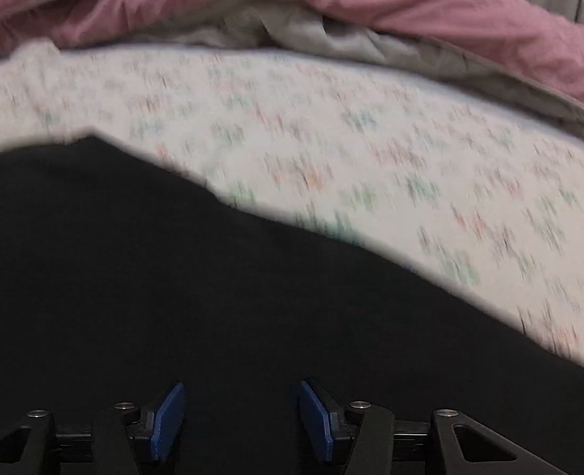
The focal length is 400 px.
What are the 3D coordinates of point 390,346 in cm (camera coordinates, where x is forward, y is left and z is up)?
(16.0, -4.2, -4.4)

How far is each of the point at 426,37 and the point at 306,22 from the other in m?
0.179

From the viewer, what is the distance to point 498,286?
19.5cm

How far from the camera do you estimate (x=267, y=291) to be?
173 mm

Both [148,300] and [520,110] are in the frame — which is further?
[520,110]

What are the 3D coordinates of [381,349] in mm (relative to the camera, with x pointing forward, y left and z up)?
(159, -38, -45)

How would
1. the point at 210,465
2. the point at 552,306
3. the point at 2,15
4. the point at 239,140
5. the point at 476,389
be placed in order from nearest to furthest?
1. the point at 210,465
2. the point at 476,389
3. the point at 552,306
4. the point at 239,140
5. the point at 2,15

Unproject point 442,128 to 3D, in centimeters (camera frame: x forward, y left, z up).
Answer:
(37.8, -15.3, 11.4)

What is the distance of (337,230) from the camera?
21.2cm

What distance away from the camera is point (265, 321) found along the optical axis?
0.532 ft

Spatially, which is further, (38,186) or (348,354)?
(38,186)

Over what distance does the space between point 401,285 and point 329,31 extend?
0.500 m

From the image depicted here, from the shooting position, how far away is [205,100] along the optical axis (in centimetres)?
35.6

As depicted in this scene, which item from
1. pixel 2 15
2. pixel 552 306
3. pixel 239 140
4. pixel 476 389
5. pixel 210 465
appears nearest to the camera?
pixel 210 465

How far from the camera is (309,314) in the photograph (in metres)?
0.168

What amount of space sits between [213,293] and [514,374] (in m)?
0.140

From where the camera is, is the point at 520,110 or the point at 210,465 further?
the point at 520,110

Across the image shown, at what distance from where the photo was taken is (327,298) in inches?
6.84

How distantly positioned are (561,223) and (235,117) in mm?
280

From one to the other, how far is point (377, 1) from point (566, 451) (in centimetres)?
59.5

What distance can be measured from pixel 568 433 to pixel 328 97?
1.170 feet

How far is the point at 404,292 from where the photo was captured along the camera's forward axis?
7.08 inches

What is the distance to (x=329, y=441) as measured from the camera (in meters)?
0.087
